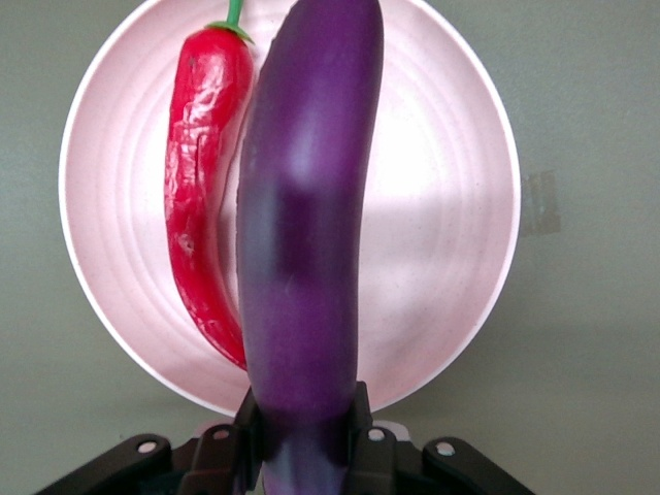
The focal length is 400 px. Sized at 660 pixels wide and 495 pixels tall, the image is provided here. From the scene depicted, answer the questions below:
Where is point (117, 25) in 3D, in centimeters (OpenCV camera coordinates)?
(-10.2, -10.7, 18.7)

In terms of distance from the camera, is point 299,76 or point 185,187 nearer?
point 299,76

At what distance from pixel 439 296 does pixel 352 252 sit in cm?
9.6

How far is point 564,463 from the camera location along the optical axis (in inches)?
7.86

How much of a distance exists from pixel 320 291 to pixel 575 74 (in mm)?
158

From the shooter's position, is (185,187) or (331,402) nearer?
(331,402)

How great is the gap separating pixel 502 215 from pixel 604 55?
0.08 meters

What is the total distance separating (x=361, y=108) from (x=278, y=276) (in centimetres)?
4.3

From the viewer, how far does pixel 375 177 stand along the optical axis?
7.20 inches

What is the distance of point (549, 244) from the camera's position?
0.18 meters

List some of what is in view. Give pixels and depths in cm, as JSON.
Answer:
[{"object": "pale pink plate", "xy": [432, 227], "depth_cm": 18.3}, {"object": "purple eggplant", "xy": [309, 205], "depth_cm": 9.0}, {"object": "red chili", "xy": [201, 205], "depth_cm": 17.8}]

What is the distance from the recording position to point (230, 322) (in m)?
0.19

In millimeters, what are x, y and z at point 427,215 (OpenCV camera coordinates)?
(43, -17, 183)

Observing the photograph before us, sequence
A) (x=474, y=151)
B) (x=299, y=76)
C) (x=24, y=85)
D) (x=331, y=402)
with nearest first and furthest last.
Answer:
1. (x=299, y=76)
2. (x=331, y=402)
3. (x=474, y=151)
4. (x=24, y=85)

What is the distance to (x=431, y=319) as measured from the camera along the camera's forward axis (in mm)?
183

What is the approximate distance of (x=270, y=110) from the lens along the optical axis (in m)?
0.09

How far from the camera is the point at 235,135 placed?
0.17 metres

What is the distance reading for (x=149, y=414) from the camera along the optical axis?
21.6cm
